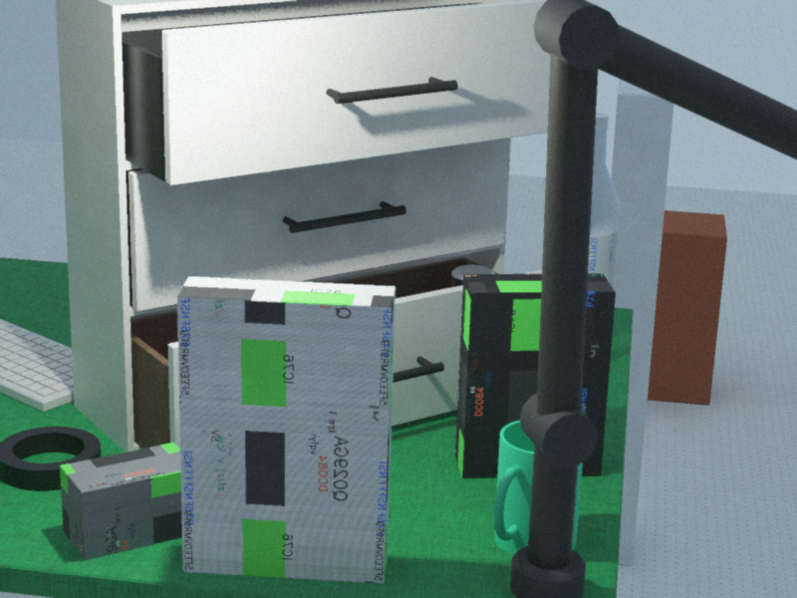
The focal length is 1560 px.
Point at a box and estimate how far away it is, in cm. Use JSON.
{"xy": [123, 500], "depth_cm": 149.8}
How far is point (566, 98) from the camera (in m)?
1.285
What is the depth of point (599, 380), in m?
1.659
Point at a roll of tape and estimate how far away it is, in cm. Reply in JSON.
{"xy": [39, 445], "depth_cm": 170.8}
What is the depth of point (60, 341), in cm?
202.4
